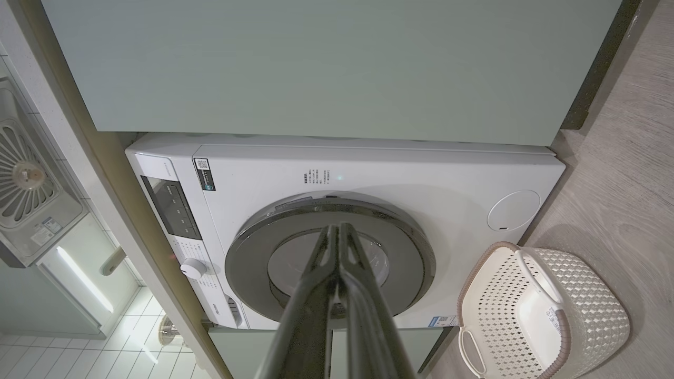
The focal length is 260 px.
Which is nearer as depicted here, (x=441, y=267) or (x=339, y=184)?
(x=339, y=184)

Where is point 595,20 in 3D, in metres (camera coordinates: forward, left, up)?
(0.352, -0.384, 0.250)

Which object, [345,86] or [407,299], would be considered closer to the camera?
[345,86]

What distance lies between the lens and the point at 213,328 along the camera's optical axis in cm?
82.1

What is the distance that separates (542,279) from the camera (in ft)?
1.327

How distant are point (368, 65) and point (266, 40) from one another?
0.149 meters

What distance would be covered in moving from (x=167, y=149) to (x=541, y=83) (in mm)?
656

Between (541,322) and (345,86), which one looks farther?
(541,322)

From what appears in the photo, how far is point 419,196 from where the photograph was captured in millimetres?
511

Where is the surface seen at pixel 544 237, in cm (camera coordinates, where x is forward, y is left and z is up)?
(56.6, -47.0, -10.7)

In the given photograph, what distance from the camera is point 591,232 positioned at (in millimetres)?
461

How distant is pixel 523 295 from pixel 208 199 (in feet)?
2.437

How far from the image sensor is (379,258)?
598 millimetres

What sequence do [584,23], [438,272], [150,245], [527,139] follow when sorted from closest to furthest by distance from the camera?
[584,23], [527,139], [150,245], [438,272]

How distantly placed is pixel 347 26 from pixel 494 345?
2.379 feet

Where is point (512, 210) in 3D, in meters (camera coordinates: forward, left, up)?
(0.548, -0.380, -0.045)

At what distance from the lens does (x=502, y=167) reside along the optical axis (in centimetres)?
48.3

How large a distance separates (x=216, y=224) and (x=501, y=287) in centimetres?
67.4

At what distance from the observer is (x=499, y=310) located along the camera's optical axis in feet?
2.059

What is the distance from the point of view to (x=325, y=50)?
0.364 m

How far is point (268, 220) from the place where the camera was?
493 mm

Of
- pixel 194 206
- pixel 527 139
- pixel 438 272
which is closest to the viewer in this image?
pixel 527 139

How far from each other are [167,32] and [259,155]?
215 mm
